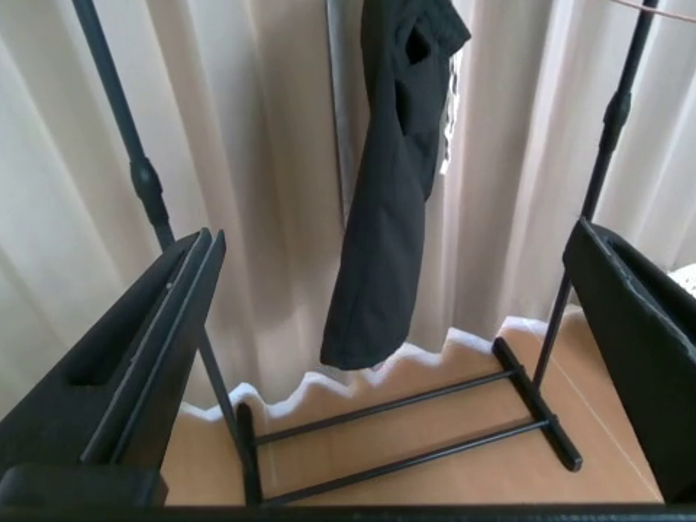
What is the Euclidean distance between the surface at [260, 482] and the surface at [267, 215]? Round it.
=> 65 centimeters
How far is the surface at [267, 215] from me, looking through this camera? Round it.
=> 98 centimeters
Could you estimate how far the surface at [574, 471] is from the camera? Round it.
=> 112 centimeters
